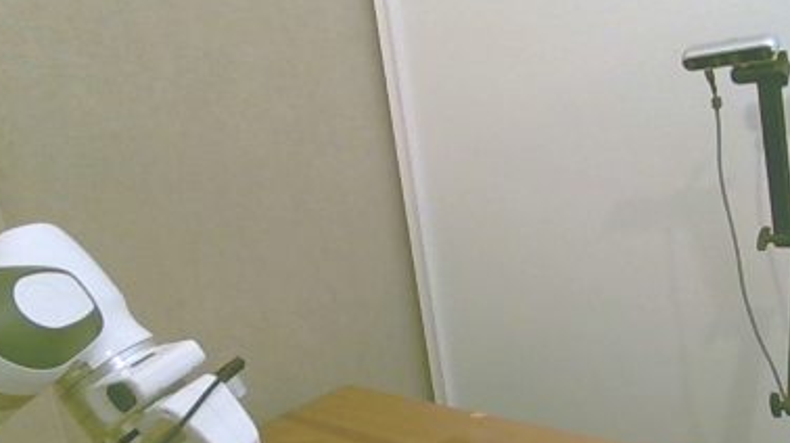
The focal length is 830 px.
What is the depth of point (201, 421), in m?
0.619
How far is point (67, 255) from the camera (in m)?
0.666
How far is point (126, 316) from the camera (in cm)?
68.5
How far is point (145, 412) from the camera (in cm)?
63.5
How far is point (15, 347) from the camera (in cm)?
56.2
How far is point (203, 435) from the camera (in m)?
0.617
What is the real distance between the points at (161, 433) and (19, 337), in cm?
14.0
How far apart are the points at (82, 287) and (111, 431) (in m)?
0.124
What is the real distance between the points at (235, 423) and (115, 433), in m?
0.112
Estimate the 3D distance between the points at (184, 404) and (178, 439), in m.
0.043
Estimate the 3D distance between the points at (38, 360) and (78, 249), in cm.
13.8
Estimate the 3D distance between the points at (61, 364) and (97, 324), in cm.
4.7
